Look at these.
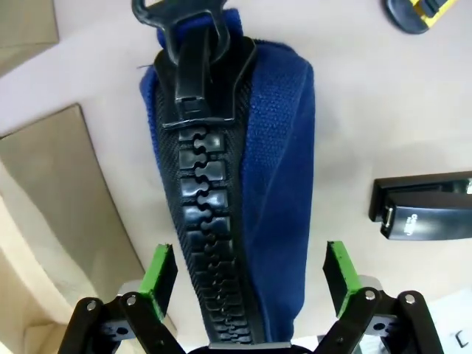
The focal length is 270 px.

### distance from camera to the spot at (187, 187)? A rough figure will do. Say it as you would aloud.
seventy-five millimetres

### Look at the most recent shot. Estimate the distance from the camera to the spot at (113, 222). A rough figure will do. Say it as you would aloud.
one hundred sixty-eight millimetres

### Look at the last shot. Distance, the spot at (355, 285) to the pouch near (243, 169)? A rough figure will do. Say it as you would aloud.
sixty-eight millimetres

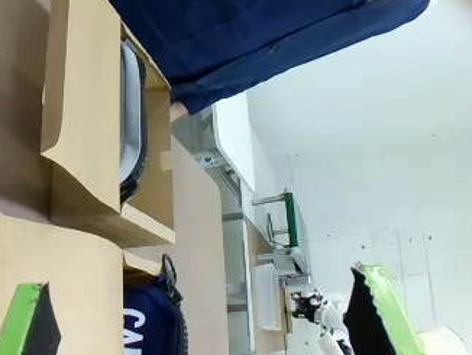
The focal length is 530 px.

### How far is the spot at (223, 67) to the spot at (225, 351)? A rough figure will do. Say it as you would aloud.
six hundred eighty-six millimetres

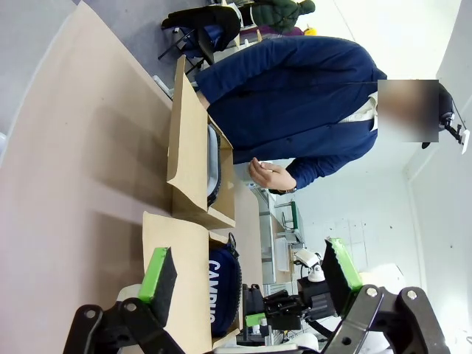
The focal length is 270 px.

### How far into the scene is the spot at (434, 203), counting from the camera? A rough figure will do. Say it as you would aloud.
two thousand six hundred ninety-two millimetres

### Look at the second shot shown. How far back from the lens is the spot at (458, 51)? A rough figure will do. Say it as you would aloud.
three thousand two hundred seventy-one millimetres

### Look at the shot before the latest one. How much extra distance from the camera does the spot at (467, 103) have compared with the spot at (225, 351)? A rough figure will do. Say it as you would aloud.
two thousand four hundred seventy-six millimetres

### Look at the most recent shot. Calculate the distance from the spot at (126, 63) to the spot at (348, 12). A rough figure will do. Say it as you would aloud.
two thousand six hundred forty-six millimetres

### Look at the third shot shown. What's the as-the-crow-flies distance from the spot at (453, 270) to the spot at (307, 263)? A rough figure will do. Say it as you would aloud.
two thousand eight hundred thirty-four millimetres

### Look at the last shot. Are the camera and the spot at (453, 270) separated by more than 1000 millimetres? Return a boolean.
true

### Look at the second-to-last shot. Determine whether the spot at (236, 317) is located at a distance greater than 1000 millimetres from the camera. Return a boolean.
true

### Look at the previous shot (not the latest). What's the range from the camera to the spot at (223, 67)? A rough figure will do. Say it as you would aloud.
eight hundred seventy millimetres

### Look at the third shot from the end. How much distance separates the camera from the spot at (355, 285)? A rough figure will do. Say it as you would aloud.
ninety-six millimetres

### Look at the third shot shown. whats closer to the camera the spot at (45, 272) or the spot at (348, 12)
the spot at (45, 272)

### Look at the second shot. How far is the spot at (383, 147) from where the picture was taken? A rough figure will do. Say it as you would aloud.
four thousand one hundred ninety-four millimetres

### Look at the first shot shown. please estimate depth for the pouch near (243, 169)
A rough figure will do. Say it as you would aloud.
seventy-six millimetres

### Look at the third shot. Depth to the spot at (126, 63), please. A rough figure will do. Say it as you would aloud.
four hundred sixty millimetres

